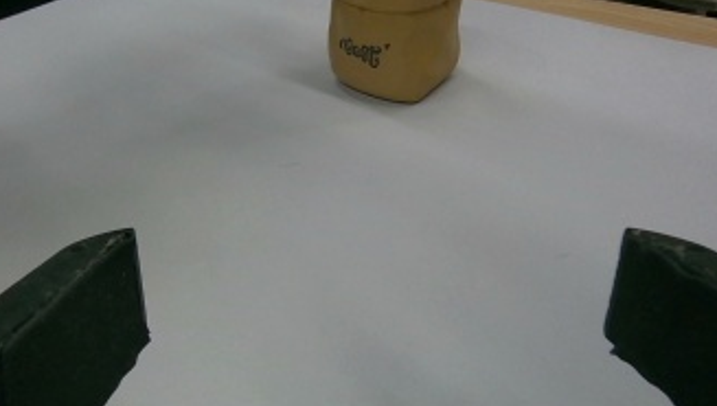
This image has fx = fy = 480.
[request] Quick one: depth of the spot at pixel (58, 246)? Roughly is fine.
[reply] Approximately 23 centimetres.
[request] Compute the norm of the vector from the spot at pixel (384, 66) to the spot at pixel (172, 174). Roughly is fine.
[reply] Approximately 14 centimetres.
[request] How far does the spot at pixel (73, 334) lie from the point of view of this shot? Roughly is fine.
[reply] Approximately 6 centimetres.
